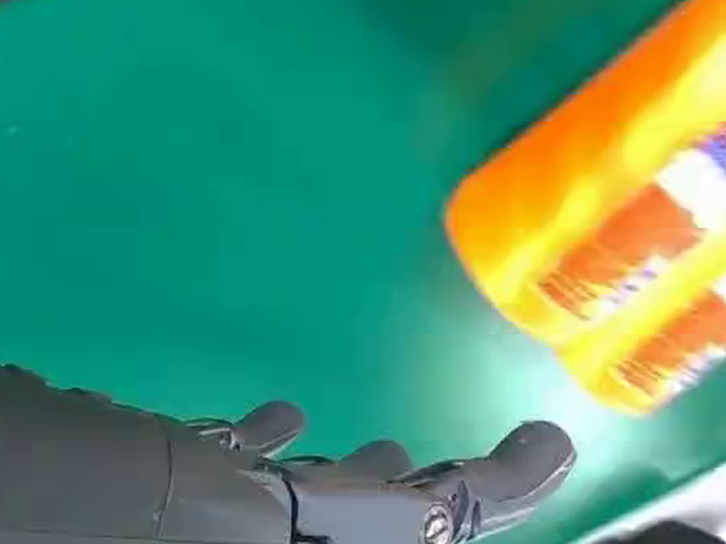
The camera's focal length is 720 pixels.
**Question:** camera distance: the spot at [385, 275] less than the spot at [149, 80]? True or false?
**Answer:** False

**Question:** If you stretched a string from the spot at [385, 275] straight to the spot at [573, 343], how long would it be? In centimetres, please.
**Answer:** ~9.4 cm

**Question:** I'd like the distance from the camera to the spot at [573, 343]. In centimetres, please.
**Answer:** ~32.2 cm

